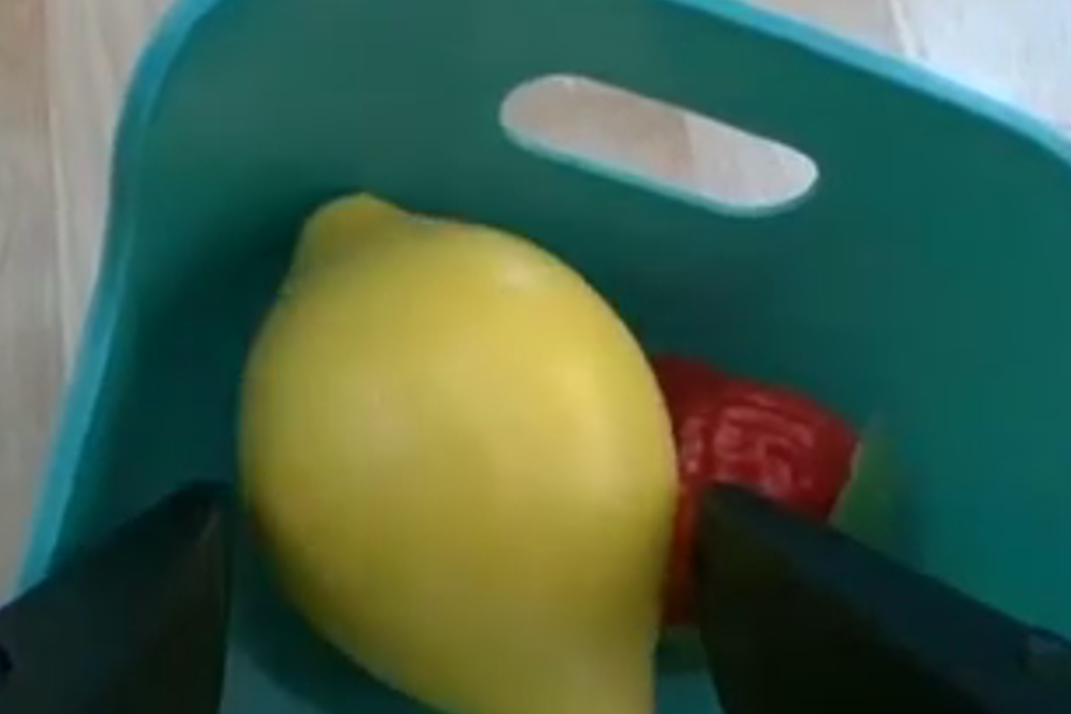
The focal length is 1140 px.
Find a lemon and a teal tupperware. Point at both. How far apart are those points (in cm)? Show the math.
Lemon: at (460, 530), depth ≈ 10.0 cm
Teal tupperware: at (992, 302), depth ≈ 11.5 cm
Offset in the image plane ≈ 5.9 cm
Depth offset = 11.5 − 10.0 = 1.5 cm
Straight-line distance = √(offset in the image plane² + depth offset²) = √(5.9² + 1.5²) = 6.1 cm
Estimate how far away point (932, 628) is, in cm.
7.5
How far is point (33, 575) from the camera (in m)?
0.087
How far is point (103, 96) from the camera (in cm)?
14.6
